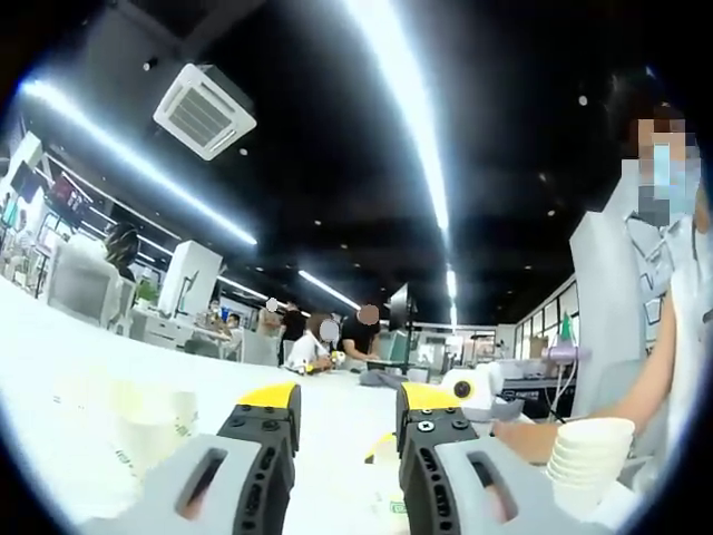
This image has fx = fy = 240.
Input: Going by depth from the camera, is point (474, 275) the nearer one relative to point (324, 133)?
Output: no
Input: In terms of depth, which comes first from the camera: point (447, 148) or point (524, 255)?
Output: Point (447, 148), I think.
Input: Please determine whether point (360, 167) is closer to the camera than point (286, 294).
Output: yes
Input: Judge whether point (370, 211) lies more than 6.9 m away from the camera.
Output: no
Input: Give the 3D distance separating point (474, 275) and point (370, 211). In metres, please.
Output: 2.42 m
